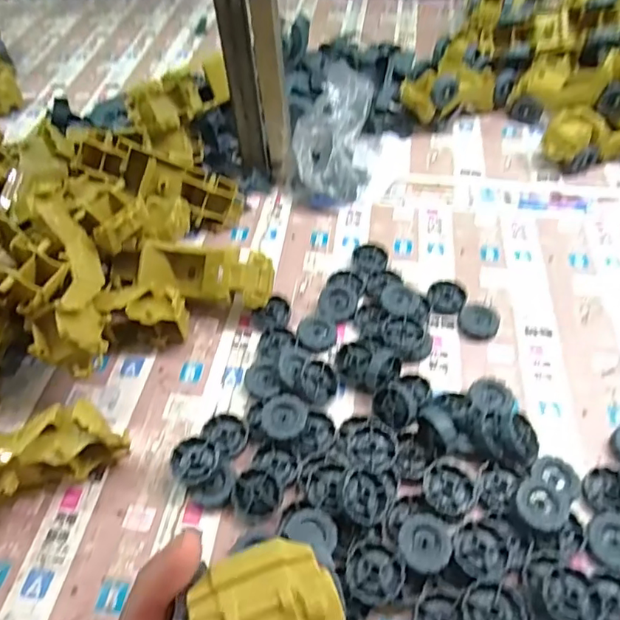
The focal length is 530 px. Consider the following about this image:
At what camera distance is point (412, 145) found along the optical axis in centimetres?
71.9

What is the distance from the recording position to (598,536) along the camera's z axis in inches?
15.28

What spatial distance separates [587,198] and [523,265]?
0.15 meters

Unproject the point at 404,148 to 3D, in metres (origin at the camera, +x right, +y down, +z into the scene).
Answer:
(0.127, -0.216, 0.712)

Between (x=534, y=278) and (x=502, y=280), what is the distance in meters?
0.03

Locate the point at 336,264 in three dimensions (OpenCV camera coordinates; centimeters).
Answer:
(2.9, -5.0, 58.1)

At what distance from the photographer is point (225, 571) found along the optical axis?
0.20m

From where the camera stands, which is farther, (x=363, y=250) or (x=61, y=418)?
(x=363, y=250)

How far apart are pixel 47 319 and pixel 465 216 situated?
0.46 meters

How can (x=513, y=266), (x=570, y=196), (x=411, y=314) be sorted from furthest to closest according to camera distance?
1. (x=570, y=196)
2. (x=513, y=266)
3. (x=411, y=314)

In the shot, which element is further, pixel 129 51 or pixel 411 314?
pixel 129 51

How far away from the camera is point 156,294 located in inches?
19.61

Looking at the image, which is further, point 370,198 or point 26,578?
point 370,198

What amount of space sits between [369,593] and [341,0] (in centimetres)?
102.2

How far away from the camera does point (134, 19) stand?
104.2cm

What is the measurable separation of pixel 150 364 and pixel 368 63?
0.51 m

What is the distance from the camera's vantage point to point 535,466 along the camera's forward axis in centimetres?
42.4

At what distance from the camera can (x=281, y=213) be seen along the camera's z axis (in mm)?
634

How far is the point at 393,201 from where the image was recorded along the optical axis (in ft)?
2.12

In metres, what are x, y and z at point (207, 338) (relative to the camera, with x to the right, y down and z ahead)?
(-0.101, 0.028, 0.521)

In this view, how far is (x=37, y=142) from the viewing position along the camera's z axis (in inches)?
21.37

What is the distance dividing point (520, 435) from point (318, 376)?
173mm

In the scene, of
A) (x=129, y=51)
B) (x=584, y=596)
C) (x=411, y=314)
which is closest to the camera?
(x=584, y=596)
